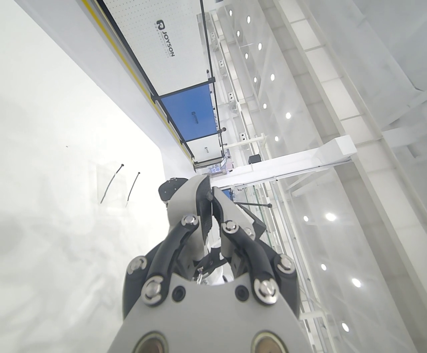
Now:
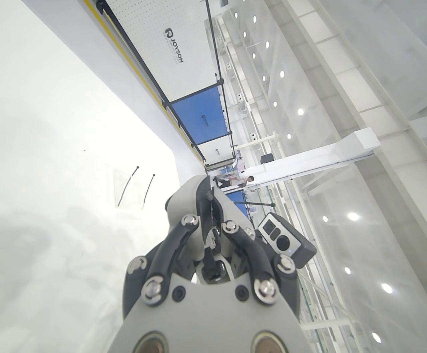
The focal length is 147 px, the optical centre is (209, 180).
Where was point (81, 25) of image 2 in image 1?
[64, 6]
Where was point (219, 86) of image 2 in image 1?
[210, 84]
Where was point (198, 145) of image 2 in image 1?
[188, 142]
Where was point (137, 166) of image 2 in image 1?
[122, 164]
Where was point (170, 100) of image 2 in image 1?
[159, 94]
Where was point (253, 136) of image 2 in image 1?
[243, 136]
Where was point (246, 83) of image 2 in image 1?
[237, 83]
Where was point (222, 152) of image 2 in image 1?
[211, 151]
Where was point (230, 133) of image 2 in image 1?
[220, 131]
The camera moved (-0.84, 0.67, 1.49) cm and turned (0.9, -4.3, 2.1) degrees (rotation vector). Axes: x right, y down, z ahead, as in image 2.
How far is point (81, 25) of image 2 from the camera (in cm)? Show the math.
Match in image 1: (64, 6)
Lens distortion: small
Corrected for the turn = (64, 6) rotated by (-0.9, 4.3, -2.1) degrees = (81, 28)
Disparity in y = 28 − 25 = 3 px, too small to triangulate
Depth ≈ 106.5 cm
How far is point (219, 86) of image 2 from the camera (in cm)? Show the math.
Match in image 1: (210, 84)
Lens distortion: small
Corrected for the turn = (210, 84) rotated by (-0.9, 4.3, -2.1) degrees = (218, 87)
Disparity in x = 218 − 219 = -1 px, too small to triangulate
Depth ≈ 197.8 cm
